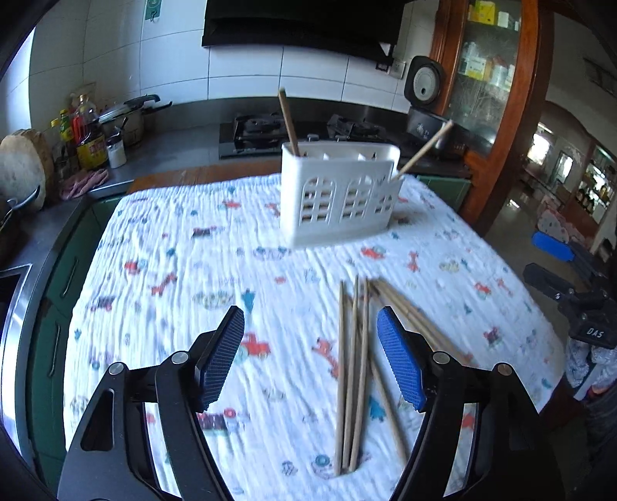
(1) For point (499, 311) and point (154, 329), which is farther from the camera?
Options: point (154, 329) | point (499, 311)
Solution: point (499, 311)
(2) How far from the camera would you say point (295, 178) is?
Options: 182mm | 283mm | 117mm
Solution: 283mm
(3) Relative to the camera, is point (427, 329) farther off than point (371, 254)?
Options: Yes | No
Solution: No
(4) Tell me the distance from the viewpoint to point (489, 121).
Options: 1180mm | 818mm
Solution: 818mm
(5) What is the distance between the camera and point (185, 128)?
Options: 149mm | 477mm | 266mm | 855mm
Solution: 855mm
(6) Measure how far point (499, 311) and point (427, 329) are from each other.
Options: 372mm | 174mm | 795mm | 82mm
Solution: 174mm
